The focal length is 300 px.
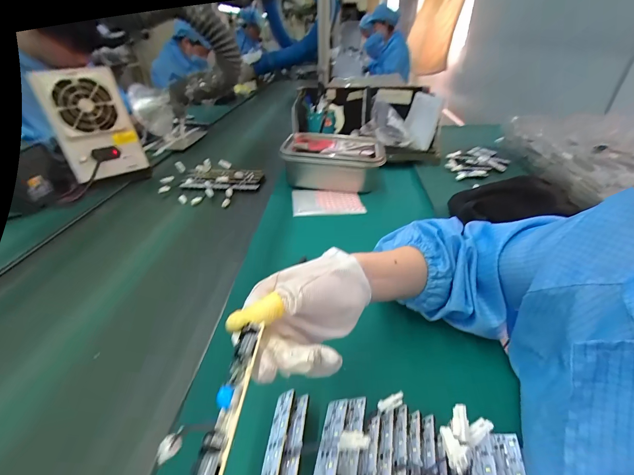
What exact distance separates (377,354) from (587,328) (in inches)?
9.00

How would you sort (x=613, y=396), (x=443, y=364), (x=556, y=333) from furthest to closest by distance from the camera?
(x=443, y=364) > (x=556, y=333) > (x=613, y=396)

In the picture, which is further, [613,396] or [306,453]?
[306,453]

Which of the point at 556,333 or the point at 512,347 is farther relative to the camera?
the point at 512,347

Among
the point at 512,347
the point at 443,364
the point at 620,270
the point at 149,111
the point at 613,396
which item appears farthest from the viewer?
the point at 149,111

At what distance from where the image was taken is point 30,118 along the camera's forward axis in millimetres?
1014

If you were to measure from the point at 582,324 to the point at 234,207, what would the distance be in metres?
0.600

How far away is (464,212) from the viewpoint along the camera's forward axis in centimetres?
53.9

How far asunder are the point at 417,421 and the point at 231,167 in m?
0.671

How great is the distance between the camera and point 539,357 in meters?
0.284

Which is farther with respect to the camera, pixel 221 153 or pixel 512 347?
pixel 221 153

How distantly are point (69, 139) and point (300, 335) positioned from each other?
0.770 metres

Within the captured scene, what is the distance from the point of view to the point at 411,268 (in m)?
0.332

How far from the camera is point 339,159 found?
0.646m

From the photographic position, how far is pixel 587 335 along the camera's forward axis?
21.9cm

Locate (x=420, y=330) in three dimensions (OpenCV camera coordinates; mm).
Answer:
(138, 123, 393)

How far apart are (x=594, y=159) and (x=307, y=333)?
36.89 inches

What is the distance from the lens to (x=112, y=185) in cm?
73.0

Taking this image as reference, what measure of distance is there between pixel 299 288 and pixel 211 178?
0.627m

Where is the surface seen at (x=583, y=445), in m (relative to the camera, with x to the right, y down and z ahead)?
(0.156, 0.122, 0.172)

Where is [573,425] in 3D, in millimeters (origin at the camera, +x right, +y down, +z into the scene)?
(154, 113, 177)

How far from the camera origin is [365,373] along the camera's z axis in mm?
389

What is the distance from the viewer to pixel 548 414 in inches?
8.23
